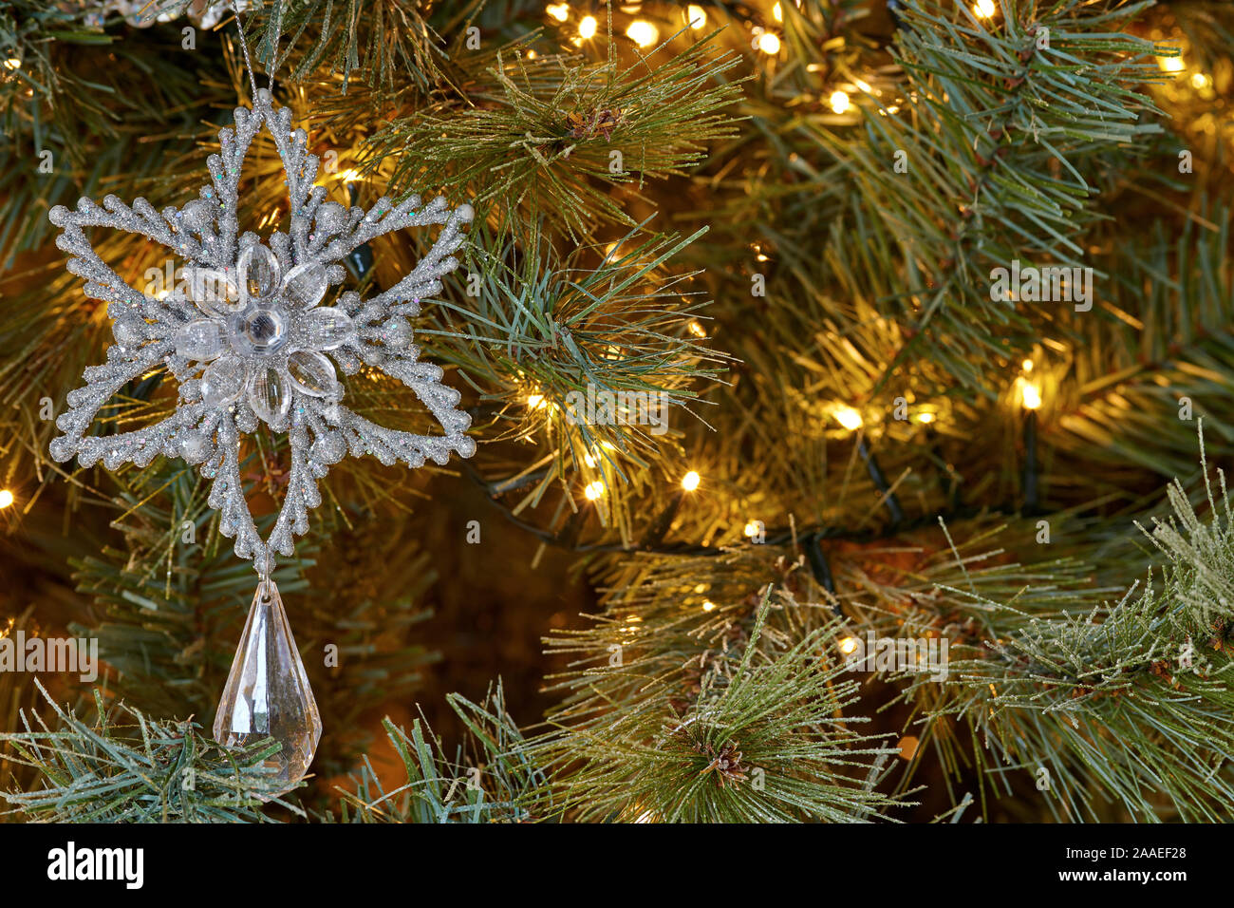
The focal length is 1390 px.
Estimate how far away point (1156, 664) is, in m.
0.297
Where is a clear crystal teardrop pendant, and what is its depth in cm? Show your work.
Pixel: (270, 690)
Endpoints: (259, 583), (289, 785)
Apparent size = √((289 − 259)² + (785 − 583)²) = 204 px
Real size ≈ 4.5 cm
Depth = focal length × real size / apparent size = 1390 × 4.5 / 204 = 30.7 cm
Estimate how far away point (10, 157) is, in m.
0.388
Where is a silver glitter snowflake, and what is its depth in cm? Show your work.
Pixel: (262, 335)
Endpoints: (87, 368), (439, 287)
Apparent size = √((439 − 87)² + (368 − 287)²) = 361 px
Real size ≈ 7.8 cm
Depth = focal length × real size / apparent size = 1390 × 7.8 / 361 = 30.0 cm
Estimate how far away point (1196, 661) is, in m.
0.291
